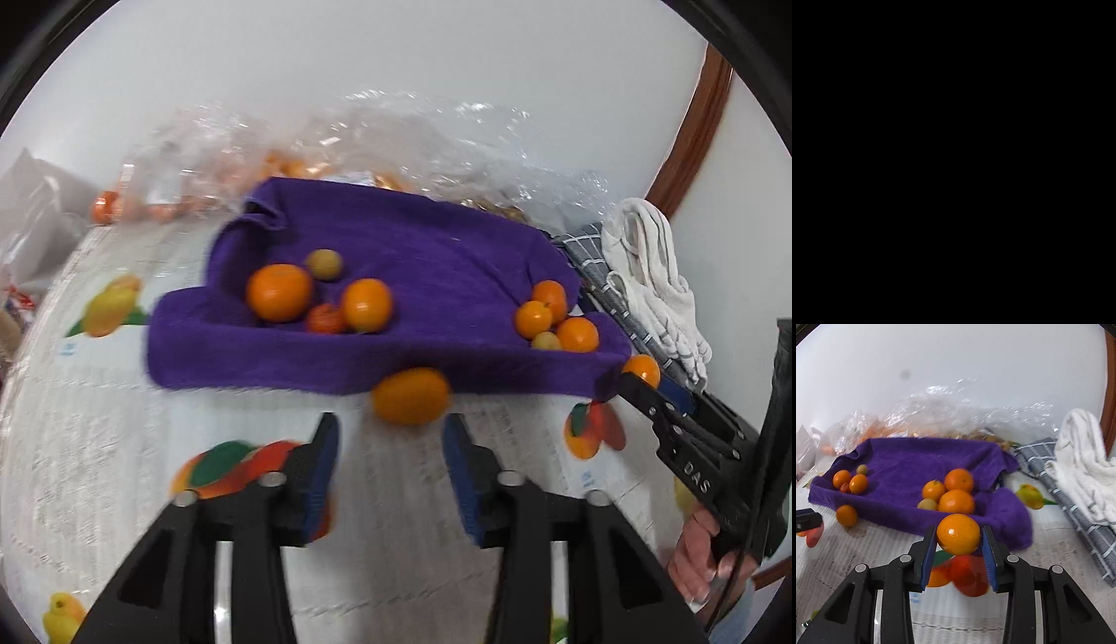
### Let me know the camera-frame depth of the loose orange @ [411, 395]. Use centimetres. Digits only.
15.3

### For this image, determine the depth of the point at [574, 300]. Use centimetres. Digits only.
27.3

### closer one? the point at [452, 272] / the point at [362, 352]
point at [362, 352]

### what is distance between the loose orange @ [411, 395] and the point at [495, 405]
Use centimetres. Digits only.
7.3

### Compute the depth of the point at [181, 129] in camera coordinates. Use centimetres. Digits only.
19.7

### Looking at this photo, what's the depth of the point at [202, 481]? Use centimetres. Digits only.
11.7

